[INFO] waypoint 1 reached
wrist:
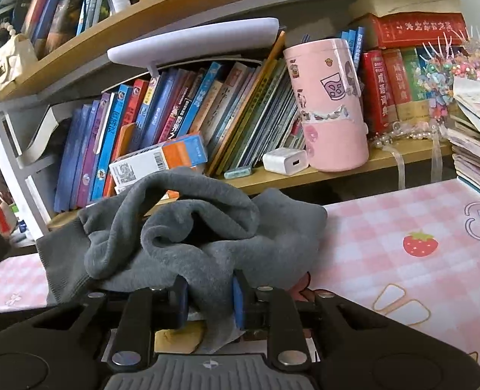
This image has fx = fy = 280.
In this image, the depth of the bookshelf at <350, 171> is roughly 35.2 centimeters.
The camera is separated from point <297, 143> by 41.1 centimeters.
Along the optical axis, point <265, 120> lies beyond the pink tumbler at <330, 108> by 9.8 centimeters.
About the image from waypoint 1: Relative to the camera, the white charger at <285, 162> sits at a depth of 36.3 centimeters.
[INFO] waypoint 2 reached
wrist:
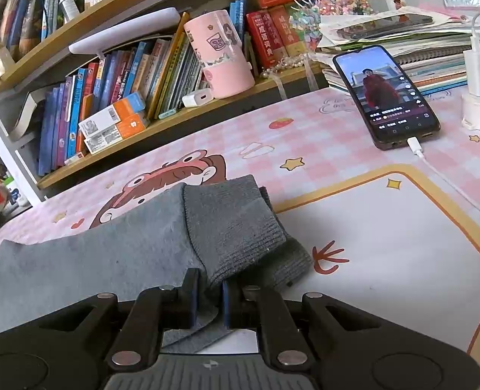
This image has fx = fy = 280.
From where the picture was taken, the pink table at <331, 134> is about 31.2 centimeters away.
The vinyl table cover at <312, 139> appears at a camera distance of 31.8 centimeters.
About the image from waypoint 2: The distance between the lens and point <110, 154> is 55.4 centimeters.
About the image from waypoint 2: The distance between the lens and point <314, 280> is 15.3 centimeters.
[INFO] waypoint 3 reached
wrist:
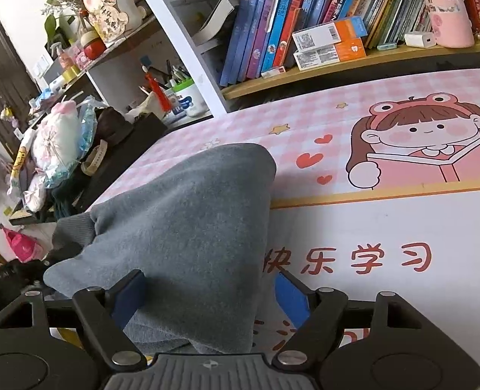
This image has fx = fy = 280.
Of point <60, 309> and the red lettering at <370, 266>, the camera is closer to point <60, 309>.
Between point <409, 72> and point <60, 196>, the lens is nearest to point <409, 72>.
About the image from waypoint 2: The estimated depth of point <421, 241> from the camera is 14.6 centimeters.
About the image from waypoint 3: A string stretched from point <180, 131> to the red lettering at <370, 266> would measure 59.6 centimeters.
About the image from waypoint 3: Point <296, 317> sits 10.2 centimeters from the camera.
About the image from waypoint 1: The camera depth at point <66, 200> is 50.1 centimeters.
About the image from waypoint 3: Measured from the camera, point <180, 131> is 68.3 centimeters away.
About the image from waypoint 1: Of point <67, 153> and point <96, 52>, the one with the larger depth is point <67, 153>.
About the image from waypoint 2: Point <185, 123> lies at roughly 54.5 centimeters from the camera.
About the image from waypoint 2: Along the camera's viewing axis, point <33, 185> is 56.4 centimeters out.
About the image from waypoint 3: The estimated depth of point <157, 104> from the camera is 81.0 centimeters.
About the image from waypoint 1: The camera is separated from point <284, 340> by 6.2 centimeters.
